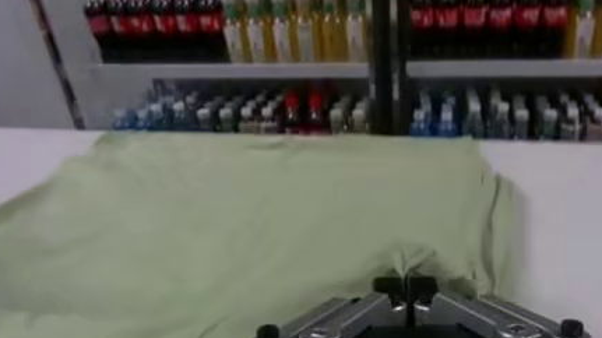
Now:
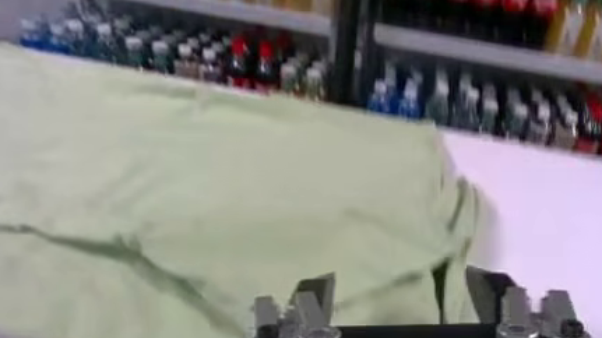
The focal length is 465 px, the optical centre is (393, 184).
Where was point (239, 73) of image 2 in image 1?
[294, 123]
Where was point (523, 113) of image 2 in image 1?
[553, 116]
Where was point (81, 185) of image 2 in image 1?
[226, 217]
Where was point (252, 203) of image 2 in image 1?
[343, 213]
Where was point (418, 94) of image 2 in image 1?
[453, 115]
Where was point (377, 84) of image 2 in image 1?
[416, 112]
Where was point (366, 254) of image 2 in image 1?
[431, 235]
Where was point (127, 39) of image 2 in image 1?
[198, 111]
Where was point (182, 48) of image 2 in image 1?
[244, 110]
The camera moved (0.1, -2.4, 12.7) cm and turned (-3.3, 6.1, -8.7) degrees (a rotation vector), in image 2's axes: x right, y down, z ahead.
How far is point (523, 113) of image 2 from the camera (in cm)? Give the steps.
Match in image 1: (553, 116)
Lens distortion: small
With the camera's turn undone = (553, 116) rotated by (3.3, -6.1, 8.7) degrees = (511, 112)
Shift in x = 511 - 523 = -12 px
Pixels from centre = 511 - 393 = 118 px
Depth = (focal length * move right - pixels from centre * move ahead) / shift = (465 * 0.1 - 118 * 12.7) / (-12) = (46.5 - 1498.6) / (-12) = -1452.1 / (-12) = 121.0 cm
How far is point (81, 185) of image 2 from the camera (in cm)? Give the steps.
Match in image 1: (226, 217)
Lens distortion: small
With the camera's turn undone = (226, 217) rotated by (3.3, -6.1, 8.7) degrees = (167, 160)
Shift in x = 167 - 81 = 86 px
Pixels from centre = 167 - 393 = -226 px
Depth = (focal length * move right - pixels from centre * move ahead) / shift = (465 * 0.1 - (-226) * 12.7) / 86 = (46.5 - (-2870.2)) / 86 = 2916.7 / 86 = 33.9 cm
